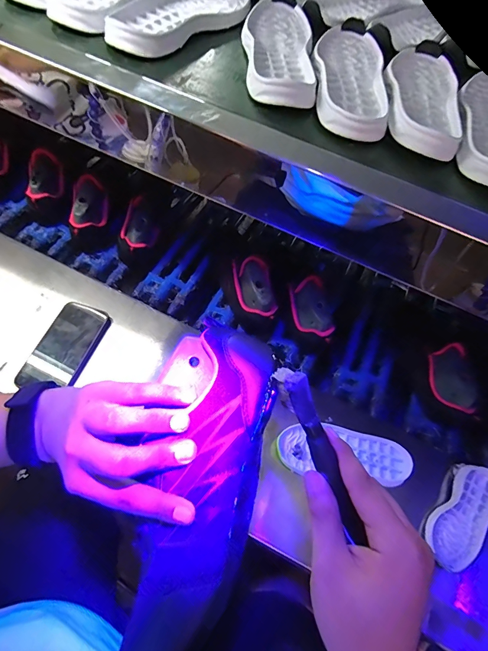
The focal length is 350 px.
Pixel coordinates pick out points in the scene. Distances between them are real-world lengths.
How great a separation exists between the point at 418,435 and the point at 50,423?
0.578 metres

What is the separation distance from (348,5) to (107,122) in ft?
2.104

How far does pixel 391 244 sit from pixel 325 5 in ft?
1.746

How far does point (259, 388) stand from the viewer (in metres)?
0.255

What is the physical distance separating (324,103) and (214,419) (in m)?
0.368

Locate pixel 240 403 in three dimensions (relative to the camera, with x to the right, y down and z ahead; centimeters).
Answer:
(-0.3, 5.6, 24.9)

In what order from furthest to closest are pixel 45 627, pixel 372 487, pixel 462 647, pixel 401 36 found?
pixel 401 36
pixel 462 647
pixel 45 627
pixel 372 487

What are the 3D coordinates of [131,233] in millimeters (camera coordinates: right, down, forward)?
(-218, -179, 675)

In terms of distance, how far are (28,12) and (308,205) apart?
0.590m

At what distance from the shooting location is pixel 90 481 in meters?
0.233

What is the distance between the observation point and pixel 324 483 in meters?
0.255

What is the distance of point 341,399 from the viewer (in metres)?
0.624

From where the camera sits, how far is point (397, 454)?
0.542 m

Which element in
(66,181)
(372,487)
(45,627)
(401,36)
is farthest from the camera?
(66,181)

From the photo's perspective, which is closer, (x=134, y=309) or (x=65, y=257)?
(x=134, y=309)

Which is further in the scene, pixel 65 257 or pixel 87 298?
pixel 65 257

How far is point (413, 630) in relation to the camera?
0.728ft

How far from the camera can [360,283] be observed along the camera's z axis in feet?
2.608

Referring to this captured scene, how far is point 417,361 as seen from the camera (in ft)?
2.218

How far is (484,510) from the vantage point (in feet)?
1.692

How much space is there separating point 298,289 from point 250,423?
1.343ft

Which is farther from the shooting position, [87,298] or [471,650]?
[87,298]

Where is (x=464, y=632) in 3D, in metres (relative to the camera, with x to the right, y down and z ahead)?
(0.277, 0.385, 0.436)
